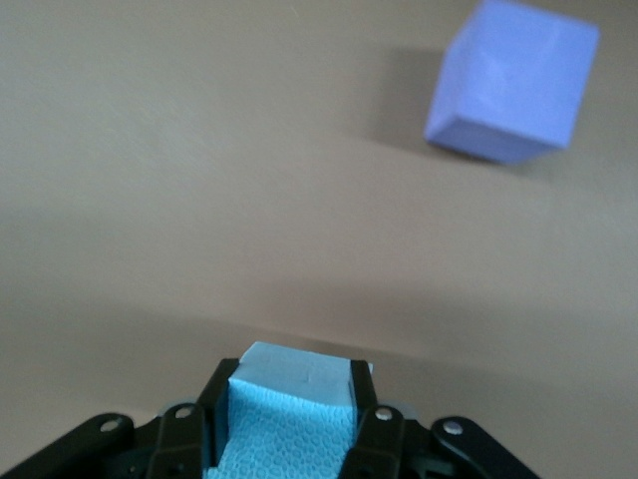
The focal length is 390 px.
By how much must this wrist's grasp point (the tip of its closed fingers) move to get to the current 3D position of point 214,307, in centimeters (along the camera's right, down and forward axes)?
(-6.0, -1.5, 9.3)

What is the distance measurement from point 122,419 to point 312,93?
0.690 feet

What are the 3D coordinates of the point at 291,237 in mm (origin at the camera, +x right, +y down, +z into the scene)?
(-20, -3, 256)

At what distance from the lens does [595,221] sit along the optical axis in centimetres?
25.9

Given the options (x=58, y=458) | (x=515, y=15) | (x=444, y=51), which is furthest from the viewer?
(x=444, y=51)

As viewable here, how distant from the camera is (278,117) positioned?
251 mm

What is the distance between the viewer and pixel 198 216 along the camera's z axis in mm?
254

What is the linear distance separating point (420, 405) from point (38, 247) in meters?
0.277

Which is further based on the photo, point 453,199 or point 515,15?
point 453,199

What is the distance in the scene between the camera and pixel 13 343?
25.5 cm

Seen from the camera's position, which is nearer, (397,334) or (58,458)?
(58,458)

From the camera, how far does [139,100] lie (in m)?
0.249

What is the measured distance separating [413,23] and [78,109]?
0.738 ft

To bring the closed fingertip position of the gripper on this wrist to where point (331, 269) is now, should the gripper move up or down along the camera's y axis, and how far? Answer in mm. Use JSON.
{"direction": "up", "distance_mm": 41}

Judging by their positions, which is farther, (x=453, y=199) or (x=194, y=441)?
(x=453, y=199)

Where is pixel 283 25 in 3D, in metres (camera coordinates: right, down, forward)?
(-0.025, -0.140, 0.249)

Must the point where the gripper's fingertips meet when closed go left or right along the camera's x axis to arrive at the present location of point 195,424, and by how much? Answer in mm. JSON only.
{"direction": "left", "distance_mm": 26}

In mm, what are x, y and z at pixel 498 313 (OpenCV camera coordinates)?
(120, 49, 261)

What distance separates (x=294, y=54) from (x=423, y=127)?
0.316 ft

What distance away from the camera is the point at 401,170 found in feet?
0.835

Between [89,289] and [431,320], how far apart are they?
9.03 inches

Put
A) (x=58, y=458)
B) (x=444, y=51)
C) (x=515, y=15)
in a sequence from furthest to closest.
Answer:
1. (x=444, y=51)
2. (x=515, y=15)
3. (x=58, y=458)

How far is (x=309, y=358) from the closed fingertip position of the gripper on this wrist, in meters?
0.012

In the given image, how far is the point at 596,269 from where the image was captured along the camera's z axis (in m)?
0.261

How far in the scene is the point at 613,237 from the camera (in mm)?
260

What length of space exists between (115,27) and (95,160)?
86 millimetres

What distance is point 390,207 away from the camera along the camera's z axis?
25.6 cm
